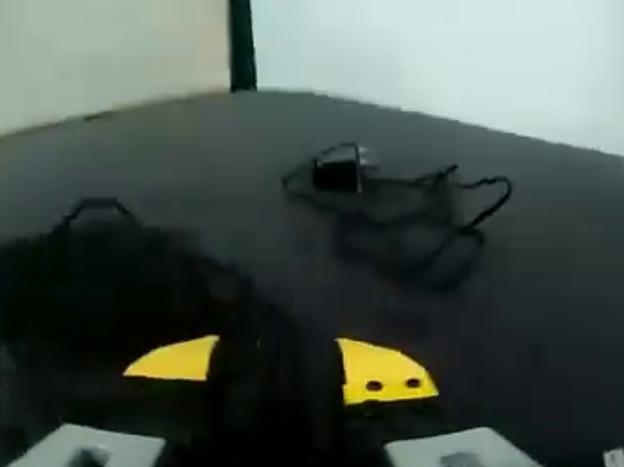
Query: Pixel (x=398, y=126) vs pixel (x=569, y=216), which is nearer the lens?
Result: pixel (x=569, y=216)
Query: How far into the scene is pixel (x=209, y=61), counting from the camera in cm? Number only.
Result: 89.7
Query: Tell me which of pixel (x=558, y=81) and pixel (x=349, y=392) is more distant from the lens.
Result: pixel (x=558, y=81)
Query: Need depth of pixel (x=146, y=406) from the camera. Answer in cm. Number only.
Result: 7.4
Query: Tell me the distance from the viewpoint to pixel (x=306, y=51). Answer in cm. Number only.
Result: 82.0
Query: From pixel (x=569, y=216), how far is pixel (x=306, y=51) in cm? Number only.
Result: 72.6
